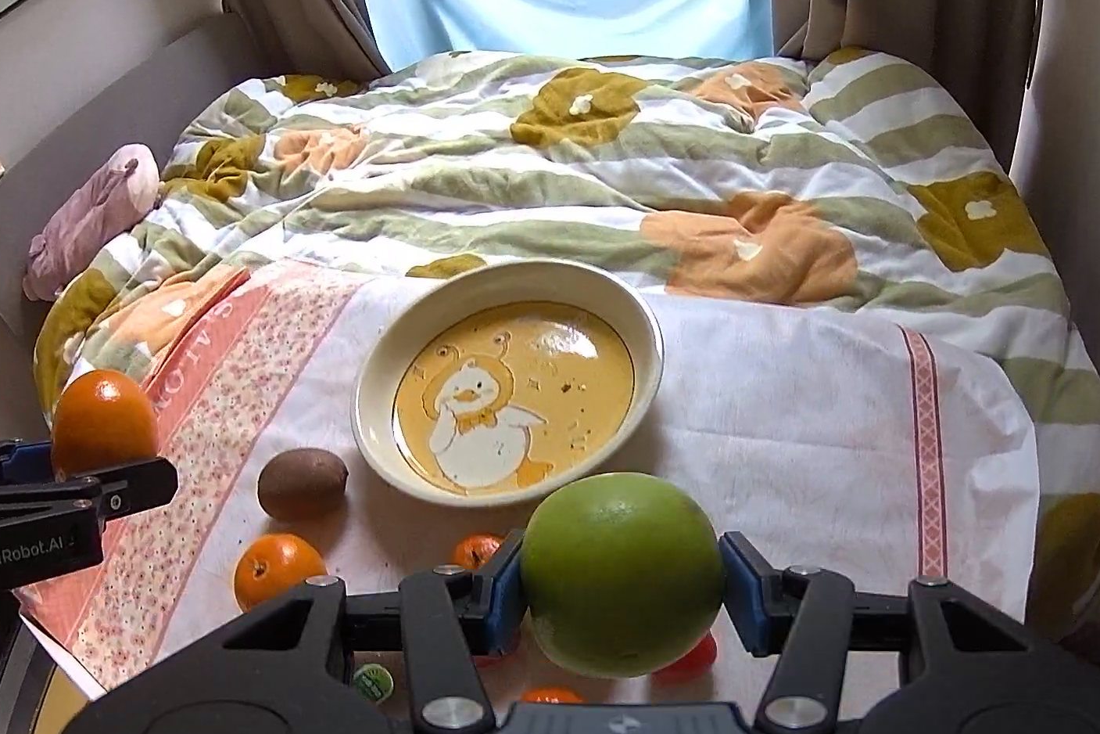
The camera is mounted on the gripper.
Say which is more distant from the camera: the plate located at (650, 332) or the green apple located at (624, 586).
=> the plate
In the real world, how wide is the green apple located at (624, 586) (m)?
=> 0.042 m
